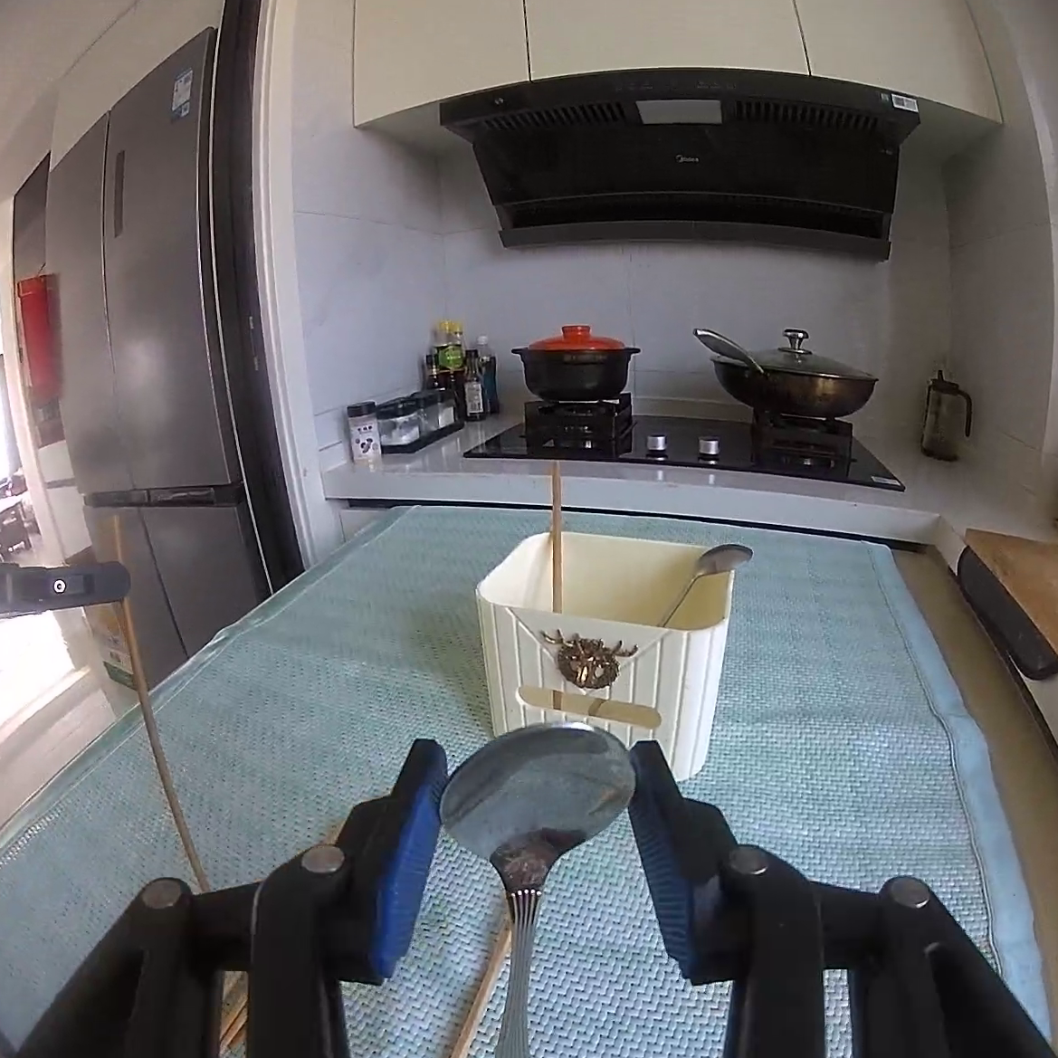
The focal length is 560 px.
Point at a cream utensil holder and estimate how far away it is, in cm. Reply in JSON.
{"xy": [620, 586], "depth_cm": 43.8}
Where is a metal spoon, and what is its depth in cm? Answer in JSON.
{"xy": [544, 786], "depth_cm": 10.3}
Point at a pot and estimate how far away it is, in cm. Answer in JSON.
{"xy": [575, 365], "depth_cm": 96.2}
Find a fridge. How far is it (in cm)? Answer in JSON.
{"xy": [147, 214], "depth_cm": 73.3}
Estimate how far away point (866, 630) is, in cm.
51.5
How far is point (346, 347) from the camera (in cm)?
95.5
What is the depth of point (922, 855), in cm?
27.4
